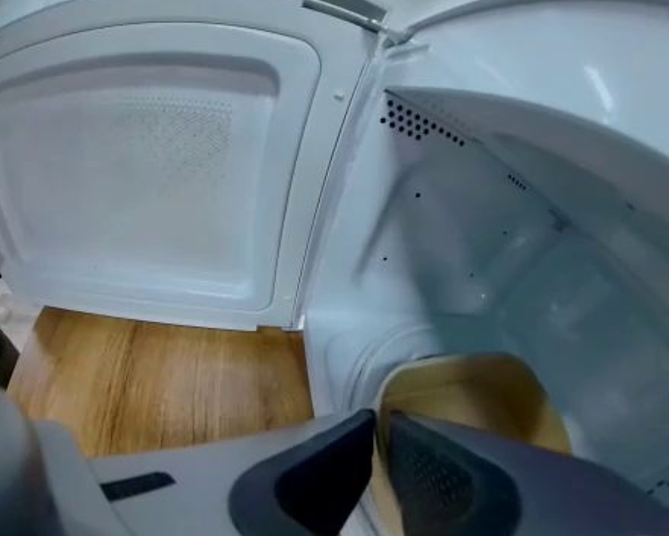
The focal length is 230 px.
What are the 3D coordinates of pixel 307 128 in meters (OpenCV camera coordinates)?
(-0.017, -0.076, 0.121)

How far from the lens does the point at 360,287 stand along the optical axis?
8.13 inches

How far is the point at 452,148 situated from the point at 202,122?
0.493 feet

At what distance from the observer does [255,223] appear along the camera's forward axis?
0.520 feet

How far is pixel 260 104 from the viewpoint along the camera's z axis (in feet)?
0.386

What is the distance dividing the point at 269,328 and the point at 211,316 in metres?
0.055

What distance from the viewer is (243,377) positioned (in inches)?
7.24

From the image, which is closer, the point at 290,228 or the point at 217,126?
the point at 217,126

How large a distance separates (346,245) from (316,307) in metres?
0.067

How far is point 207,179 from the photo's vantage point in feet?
0.463

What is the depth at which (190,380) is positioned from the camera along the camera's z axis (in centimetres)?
17.0

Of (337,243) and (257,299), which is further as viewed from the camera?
(257,299)

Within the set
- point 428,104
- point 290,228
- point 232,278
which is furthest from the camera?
point 232,278

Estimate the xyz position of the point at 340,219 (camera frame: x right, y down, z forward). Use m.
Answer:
(0.004, -0.032, 0.154)

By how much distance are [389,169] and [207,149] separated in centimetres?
10.9

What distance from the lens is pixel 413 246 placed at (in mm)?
195

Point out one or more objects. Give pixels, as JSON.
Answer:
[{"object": "white box microwave", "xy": [607, 193]}, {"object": "tan container", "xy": [486, 389]}]

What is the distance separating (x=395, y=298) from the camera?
0.226 metres
